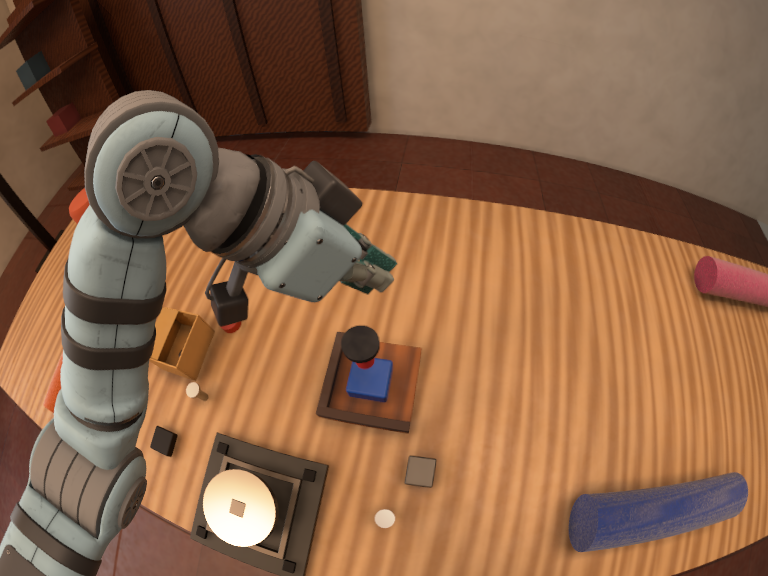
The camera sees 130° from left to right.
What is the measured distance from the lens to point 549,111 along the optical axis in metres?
2.051

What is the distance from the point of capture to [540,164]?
2278 millimetres

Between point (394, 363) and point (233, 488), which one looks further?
point (394, 363)

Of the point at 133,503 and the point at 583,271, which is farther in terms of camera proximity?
the point at 583,271

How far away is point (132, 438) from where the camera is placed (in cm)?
17.7

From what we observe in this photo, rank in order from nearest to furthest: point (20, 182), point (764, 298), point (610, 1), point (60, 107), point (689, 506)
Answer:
point (689, 506) → point (764, 298) → point (610, 1) → point (60, 107) → point (20, 182)

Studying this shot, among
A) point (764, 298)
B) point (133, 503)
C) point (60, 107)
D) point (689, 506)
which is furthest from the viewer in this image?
point (60, 107)

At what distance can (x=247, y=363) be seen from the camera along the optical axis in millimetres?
737

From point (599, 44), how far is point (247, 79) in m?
2.504

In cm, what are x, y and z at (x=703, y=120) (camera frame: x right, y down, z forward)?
(252.2, -132.2, 157.3)

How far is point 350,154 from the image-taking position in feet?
7.861

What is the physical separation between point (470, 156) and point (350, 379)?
2159 mm

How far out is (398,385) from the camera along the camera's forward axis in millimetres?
687

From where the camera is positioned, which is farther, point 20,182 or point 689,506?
point 20,182

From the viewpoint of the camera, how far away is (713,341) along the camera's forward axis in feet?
2.206

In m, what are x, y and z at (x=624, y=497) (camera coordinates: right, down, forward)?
(0.455, 0.397, 0.439)

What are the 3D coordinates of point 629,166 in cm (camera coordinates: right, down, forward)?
(206.8, -102.4, 219.9)

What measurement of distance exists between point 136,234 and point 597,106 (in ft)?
9.058

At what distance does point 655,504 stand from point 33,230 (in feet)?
12.536

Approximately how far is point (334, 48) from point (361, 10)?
32.6cm

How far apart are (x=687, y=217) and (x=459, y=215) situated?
8.368 ft

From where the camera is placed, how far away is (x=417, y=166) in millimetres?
2276

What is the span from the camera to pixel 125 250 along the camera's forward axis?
0.396 feet
